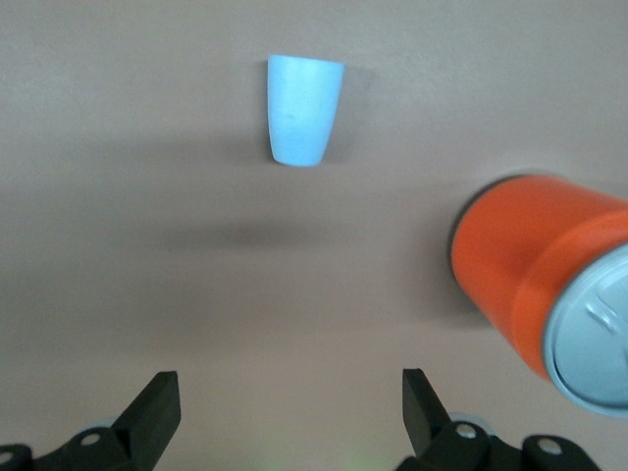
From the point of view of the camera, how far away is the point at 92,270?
0.50m

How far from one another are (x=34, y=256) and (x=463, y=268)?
1.775 ft

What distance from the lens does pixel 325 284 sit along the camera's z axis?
0.51 meters

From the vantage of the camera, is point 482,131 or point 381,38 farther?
point 482,131

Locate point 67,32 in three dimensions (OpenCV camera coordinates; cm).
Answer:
(-26.6, -21.8, 40.2)

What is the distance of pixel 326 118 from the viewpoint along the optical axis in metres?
0.38

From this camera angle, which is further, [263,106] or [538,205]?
[263,106]

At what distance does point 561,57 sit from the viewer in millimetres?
414

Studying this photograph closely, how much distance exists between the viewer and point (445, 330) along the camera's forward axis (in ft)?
1.74

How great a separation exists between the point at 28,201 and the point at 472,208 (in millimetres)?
542

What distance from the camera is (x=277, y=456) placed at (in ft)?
2.00

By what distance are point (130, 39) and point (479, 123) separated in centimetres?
39.9

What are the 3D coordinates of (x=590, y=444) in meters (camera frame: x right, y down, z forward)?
(0.440, 0.335, 0.606)

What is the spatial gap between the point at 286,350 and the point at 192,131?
1.041 feet

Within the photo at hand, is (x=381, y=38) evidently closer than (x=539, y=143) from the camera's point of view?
Yes

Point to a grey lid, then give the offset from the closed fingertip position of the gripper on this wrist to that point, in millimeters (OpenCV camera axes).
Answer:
[599,334], offset (235, 17, 135)

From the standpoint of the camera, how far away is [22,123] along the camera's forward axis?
433 millimetres

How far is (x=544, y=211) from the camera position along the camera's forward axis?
0.36 meters
